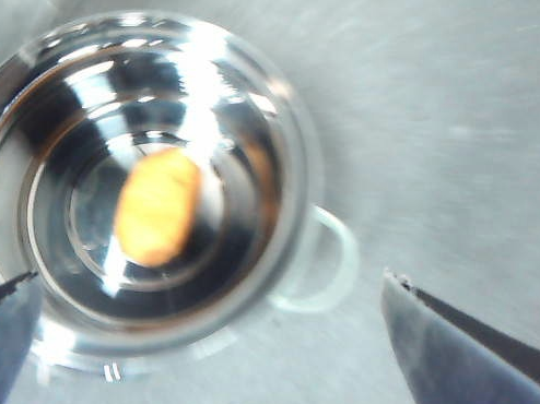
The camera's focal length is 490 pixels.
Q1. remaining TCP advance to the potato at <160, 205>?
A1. Approx. 19.7 cm.

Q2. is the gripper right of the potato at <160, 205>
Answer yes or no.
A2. Yes.

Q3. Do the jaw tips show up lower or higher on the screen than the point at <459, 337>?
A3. Higher.

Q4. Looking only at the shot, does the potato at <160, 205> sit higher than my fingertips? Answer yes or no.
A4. Yes.

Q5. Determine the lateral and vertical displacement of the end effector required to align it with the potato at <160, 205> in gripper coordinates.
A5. 4.2 cm to the left; 6.1 cm down.

